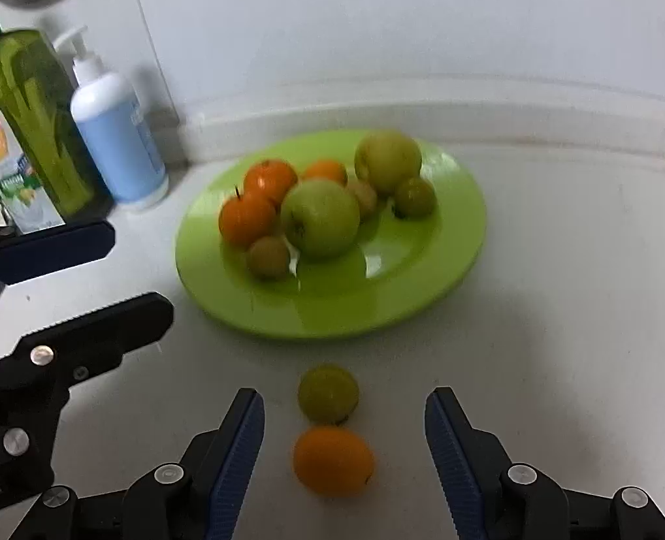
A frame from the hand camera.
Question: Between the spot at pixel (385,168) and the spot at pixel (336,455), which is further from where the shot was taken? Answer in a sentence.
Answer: That would be the spot at pixel (385,168).

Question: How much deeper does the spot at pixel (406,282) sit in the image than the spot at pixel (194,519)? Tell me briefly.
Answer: About 16.5 centimeters further away.

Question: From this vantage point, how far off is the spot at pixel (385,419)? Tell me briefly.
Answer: 19.1 centimeters, roughly.

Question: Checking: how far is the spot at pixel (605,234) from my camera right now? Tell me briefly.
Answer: Close to 25.4 centimeters.

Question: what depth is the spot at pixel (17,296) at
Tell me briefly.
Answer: Somewhere near 30.9 centimeters.

